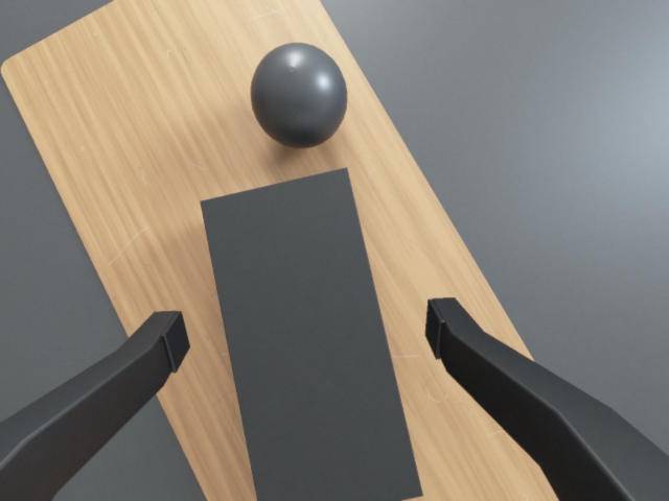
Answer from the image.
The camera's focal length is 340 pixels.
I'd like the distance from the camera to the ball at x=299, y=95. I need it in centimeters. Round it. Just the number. 20
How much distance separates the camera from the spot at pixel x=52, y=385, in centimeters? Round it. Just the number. 26
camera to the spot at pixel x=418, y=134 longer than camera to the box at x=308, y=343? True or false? True.
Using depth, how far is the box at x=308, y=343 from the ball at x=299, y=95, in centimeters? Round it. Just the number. 15
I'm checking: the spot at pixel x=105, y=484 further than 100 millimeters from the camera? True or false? True.
